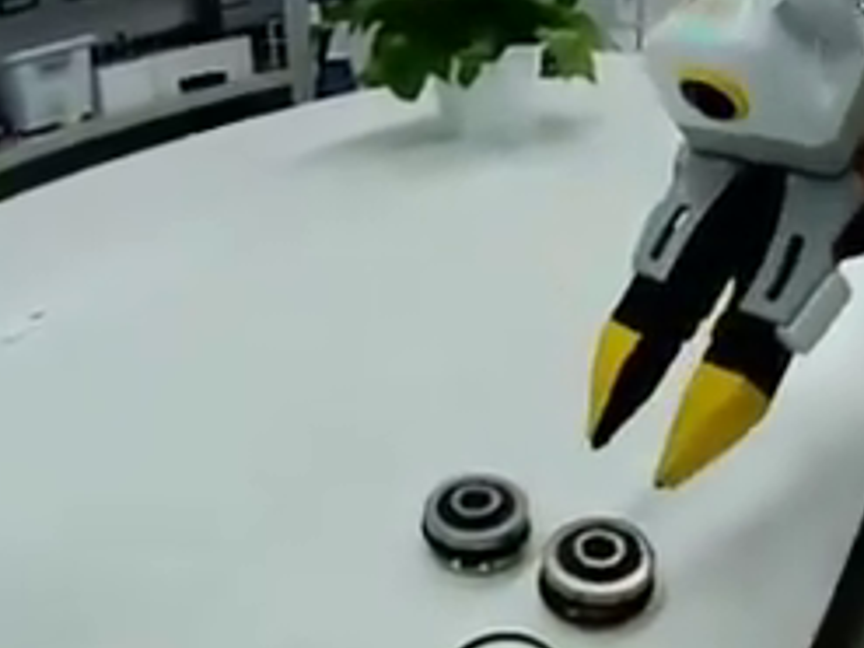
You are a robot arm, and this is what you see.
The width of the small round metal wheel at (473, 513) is 4 cm.
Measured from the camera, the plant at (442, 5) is 84 cm away.
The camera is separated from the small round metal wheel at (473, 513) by 28 cm.
